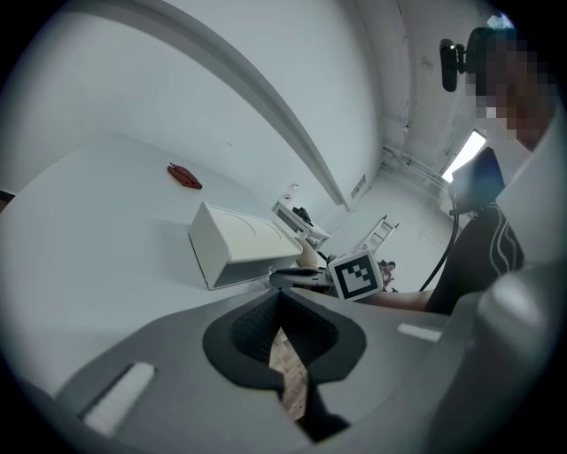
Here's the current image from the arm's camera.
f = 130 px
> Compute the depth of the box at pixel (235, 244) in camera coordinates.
0.202 m
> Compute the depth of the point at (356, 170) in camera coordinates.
2.173 m
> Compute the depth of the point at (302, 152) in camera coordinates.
1.349 m
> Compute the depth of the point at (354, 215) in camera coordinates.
3.377 m
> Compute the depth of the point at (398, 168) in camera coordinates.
2.650 m
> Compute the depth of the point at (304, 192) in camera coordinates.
1.849 m
